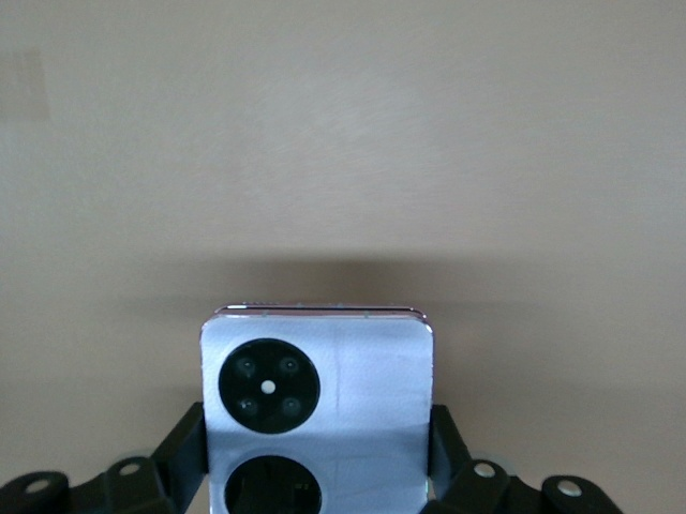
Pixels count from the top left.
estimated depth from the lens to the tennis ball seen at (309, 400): Not in frame.
